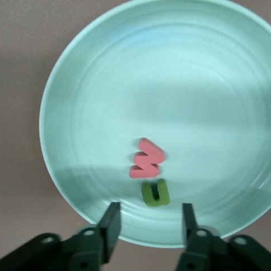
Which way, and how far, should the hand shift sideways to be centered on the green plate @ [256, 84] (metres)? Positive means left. -0.079
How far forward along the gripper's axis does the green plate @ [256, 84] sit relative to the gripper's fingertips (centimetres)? 1.2
